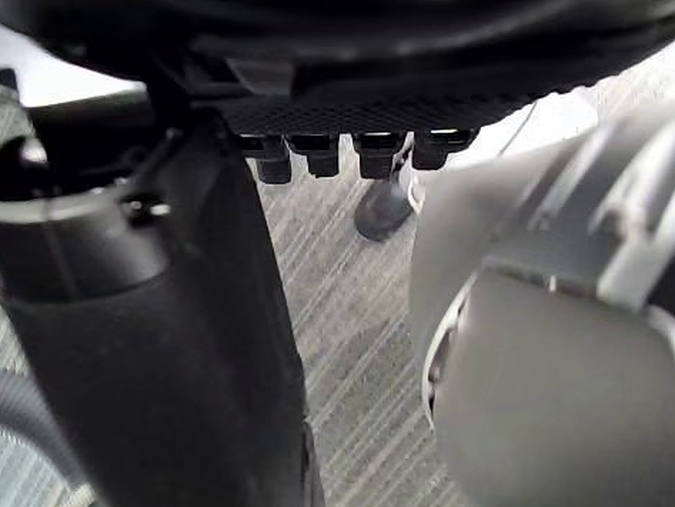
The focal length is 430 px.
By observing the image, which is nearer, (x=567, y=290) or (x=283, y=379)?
(x=283, y=379)

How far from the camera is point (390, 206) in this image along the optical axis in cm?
58.8

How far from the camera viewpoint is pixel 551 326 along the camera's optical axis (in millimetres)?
120

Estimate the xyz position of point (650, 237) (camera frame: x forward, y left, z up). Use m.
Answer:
(0.112, -0.081, 0.004)

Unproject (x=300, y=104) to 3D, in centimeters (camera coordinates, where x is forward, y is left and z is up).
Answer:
(6.4, 0.5, 2.2)

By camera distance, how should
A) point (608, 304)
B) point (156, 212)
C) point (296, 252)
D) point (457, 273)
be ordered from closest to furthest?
1. point (156, 212)
2. point (608, 304)
3. point (457, 273)
4. point (296, 252)

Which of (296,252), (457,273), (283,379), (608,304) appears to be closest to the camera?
(283,379)

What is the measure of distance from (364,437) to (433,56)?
686 mm

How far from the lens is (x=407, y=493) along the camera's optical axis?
667 millimetres

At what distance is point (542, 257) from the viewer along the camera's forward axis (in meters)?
0.135

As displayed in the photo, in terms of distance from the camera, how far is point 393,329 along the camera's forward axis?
62.4 cm

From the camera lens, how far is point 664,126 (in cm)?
13.4

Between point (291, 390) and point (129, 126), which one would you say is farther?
point (291, 390)

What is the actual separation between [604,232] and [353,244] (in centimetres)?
49.4

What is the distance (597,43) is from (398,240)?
555 millimetres

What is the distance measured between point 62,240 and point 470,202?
0.173 meters

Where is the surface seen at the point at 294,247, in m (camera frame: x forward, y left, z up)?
(0.626, 0.062, 0.008)

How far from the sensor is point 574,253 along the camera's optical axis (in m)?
0.126

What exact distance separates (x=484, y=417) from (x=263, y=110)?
0.109 m

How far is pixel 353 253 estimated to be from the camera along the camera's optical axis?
61.5 centimetres

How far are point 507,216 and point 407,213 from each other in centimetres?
43.0

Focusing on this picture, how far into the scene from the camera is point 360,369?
64.3cm

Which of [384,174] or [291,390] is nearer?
[291,390]
